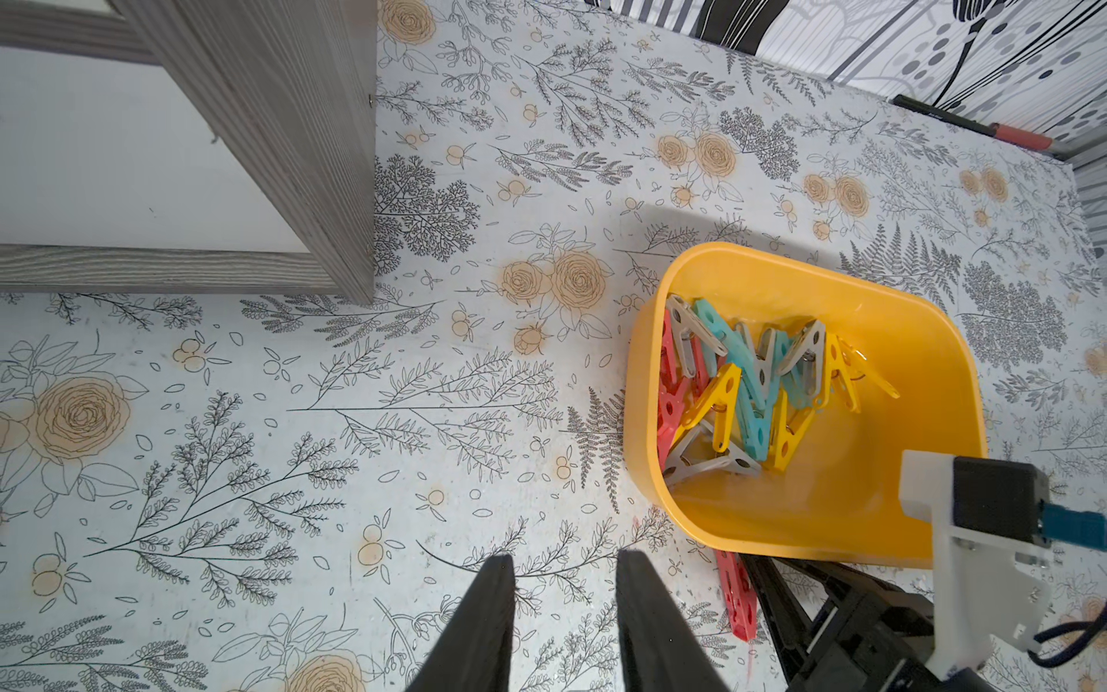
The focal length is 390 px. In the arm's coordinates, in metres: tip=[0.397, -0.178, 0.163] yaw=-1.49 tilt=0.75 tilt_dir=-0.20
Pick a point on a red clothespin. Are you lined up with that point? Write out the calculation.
Red clothespin: pixel (740, 594)
Spot straight below the gripper: (494, 497)
Offset right in the picture ≈ 0.156 m
Offset up in the picture ≈ -0.058 m
Picture right, in the arm's axes = (cos(yaw), sin(yaw)) = (cos(-1.49), sin(-1.49)) = (0.081, -0.997)
Picture up, in the arm's axes = (-sin(yaw), cos(yaw)) = (0.997, 0.081)
Move = offset right * picture right + offset up * picture up = 0.156 * (0.081, -0.997) + (-0.058) * (0.997, 0.081) = (-0.045, -0.160) m
New position = tip + move = (0.397, -0.178) + (-0.045, -0.160) = (0.352, -0.338) m
Length of the move = sqrt((-0.045)^2 + (-0.160)^2) = 0.166 m
Lined up (within 0.02 m)? 0.166 >= 0.02, so no
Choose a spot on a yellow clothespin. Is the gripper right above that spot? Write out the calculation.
Yellow clothespin: pixel (716, 399)
Spot straight below the gripper: (494, 497)
Offset right in the picture ≈ 0.142 m
Offset up in the picture ≈ 0.057 m
Picture right, in the arm's axes = (cos(yaw), sin(yaw)) = (cos(-1.49), sin(-1.49)) = (0.081, -0.997)
Picture up, in the arm's axes = (-sin(yaw), cos(yaw)) = (0.997, 0.081)
Move = offset right * picture right + offset up * picture up = 0.142 * (0.081, -0.997) + 0.057 * (0.997, 0.081) = (0.068, -0.137) m
New position = tip + move = (0.397, -0.178) + (0.068, -0.137) = (0.465, -0.315) m
Length of the move = sqrt(0.068^2 + (-0.137)^2) = 0.153 m
Lined up (within 0.02 m)? 0.153 >= 0.02, so no
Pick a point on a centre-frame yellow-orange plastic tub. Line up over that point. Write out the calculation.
Centre-frame yellow-orange plastic tub: pixel (824, 510)
Spot straight below the gripper: (494, 497)
Offset right in the picture ≈ 0.240 m
Offset up in the picture ≈ -0.014 m
Picture right, in the arm's axes = (cos(yaw), sin(yaw)) = (cos(-1.49), sin(-1.49)) = (0.081, -0.997)
Picture up, in the arm's axes = (-sin(yaw), cos(yaw)) = (0.997, 0.081)
Move = offset right * picture right + offset up * picture up = 0.240 * (0.081, -0.997) + (-0.014) * (0.997, 0.081) = (0.005, -0.240) m
New position = tip + move = (0.397, -0.178) + (0.005, -0.240) = (0.402, -0.418) m
Length of the move = sqrt(0.005^2 + (-0.240)^2) = 0.240 m
Already lined up (within 0.02 m)? 0.240 >= 0.02, so no
